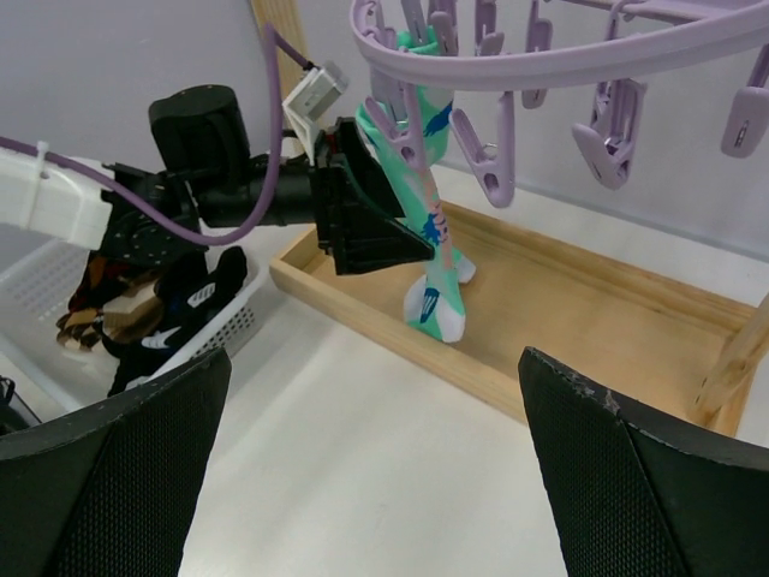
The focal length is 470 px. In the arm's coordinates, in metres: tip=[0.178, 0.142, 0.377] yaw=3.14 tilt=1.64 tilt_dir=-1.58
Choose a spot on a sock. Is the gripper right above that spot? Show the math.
Sock: pixel (421, 204)
Spot straight below the gripper: below the picture
Gap right in the picture ~ 0.022 m
Gap up in the picture ~ 0.221 m
Picture right, in the arm's axes = (cos(yaw), sin(yaw)) = (cos(3.14), sin(3.14)) = (-1.000, 0.002)
Picture up, in the arm's axes = (-sin(yaw), cos(yaw)) = (-0.002, -1.000)
Move = gap right * picture right + gap up * picture up = 0.022 * (-1.000, 0.002) + 0.221 * (-0.002, -1.000) = (-0.022, -0.221) m
Target = tip + move = (0.178, 0.142) + (-0.022, -0.221) = (0.156, -0.079) m
Distance to move = sqrt((-0.022)**2 + (-0.221)**2) = 0.222 m
Lined up (within 0.02 m)? 0.222 >= 0.02, so no
